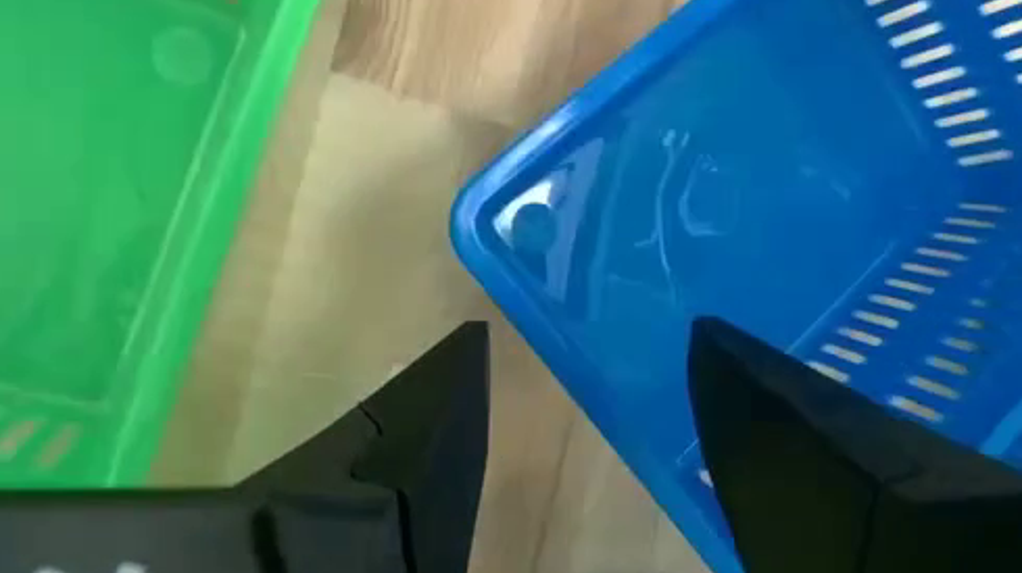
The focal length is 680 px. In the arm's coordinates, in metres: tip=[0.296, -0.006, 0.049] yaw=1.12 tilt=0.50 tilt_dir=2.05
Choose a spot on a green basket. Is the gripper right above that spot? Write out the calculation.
Green basket: at (40, 167)
Spot straight below the gripper: (572, 342)
Error right in the picture ≈ -0.096 m
Error up in the picture ≈ 0.033 m
Picture right, in the arm's axes = (cos(yaw), sin(yaw)) = (cos(1.12), sin(1.12)) = (0.436, 0.900)
Picture up, in the arm's axes = (-sin(yaw), cos(yaw)) = (-0.900, 0.436)
Move = error right * picture right + error up * picture up = -0.096 * (0.436, 0.900) + 0.033 * (-0.900, 0.436) = (-0.072, -0.072) m
Goal = tip + move = (0.296, -0.006) + (-0.072, -0.072) = (0.224, -0.078) m
Length of the move = sqrt((-0.072)^2 + (-0.072)^2) = 0.102 m
Lined up (within 0.02 m)? 0.102 >= 0.02, so no
